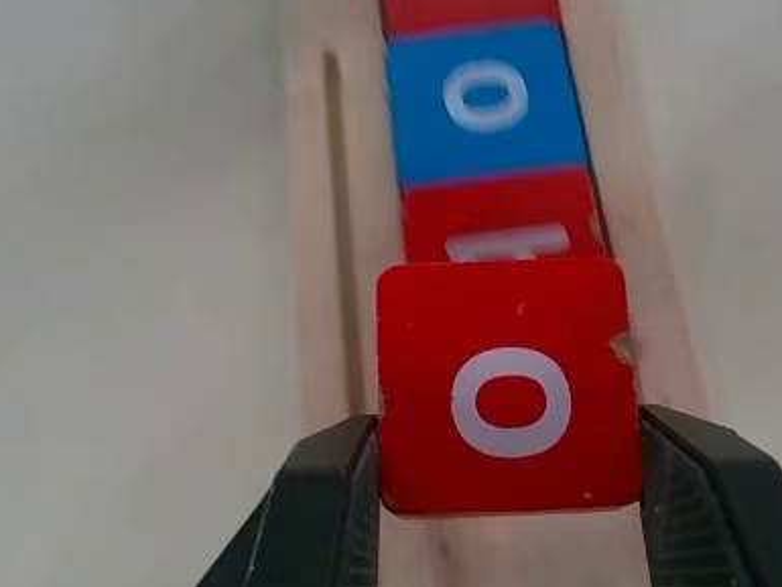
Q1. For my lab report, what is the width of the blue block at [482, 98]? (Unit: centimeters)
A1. 3.2 cm

